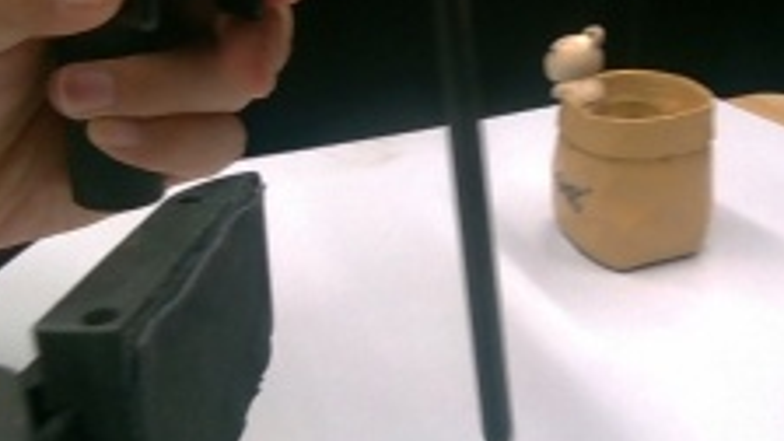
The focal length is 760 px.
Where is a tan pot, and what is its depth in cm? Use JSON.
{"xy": [628, 183], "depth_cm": 34.5}
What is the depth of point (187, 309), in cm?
7.4
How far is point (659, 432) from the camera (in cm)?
26.1
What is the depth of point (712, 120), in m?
0.343
